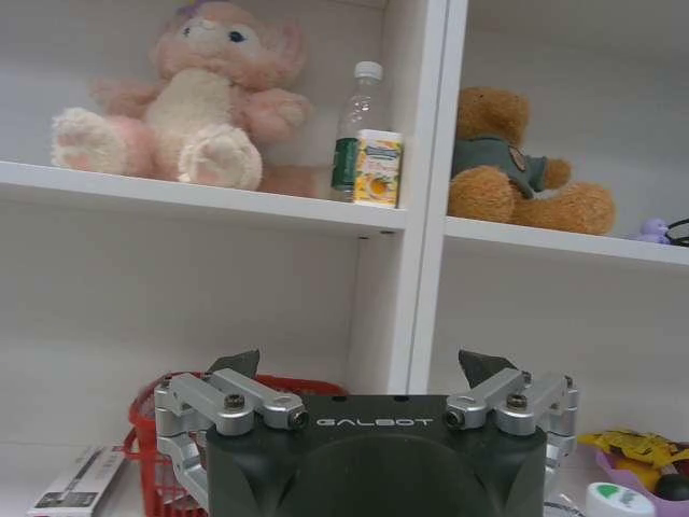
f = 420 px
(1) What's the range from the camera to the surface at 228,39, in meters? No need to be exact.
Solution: I'd say 0.48 m.
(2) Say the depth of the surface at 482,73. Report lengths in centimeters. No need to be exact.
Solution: Approximately 64 cm.
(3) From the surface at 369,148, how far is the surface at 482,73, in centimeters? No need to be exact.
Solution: Around 34 cm, point to point.
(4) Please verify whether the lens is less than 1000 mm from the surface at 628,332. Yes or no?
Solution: Yes.
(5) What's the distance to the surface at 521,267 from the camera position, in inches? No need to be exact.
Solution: Around 26 in.
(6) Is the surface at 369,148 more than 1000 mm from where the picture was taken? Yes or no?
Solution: No.
